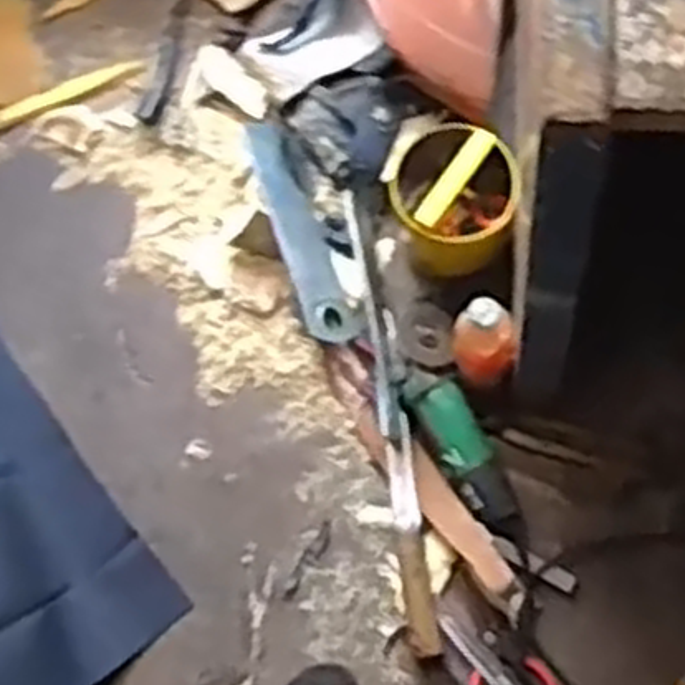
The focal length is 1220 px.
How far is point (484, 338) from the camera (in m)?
1.351
